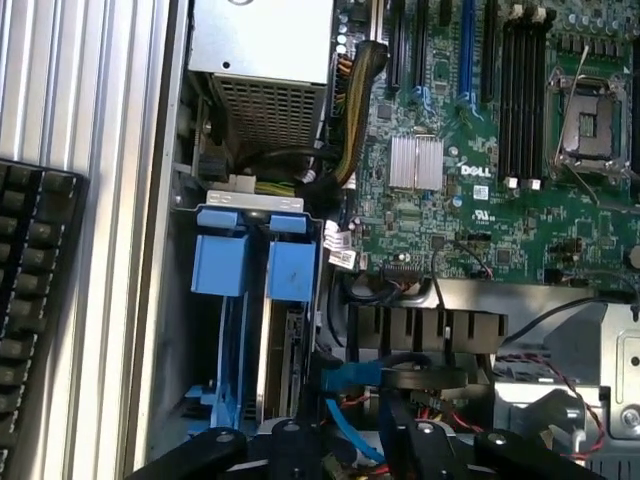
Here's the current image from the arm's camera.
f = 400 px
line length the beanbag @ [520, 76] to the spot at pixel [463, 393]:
No beanbag in view
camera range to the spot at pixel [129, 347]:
32.7 centimetres
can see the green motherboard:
Yes
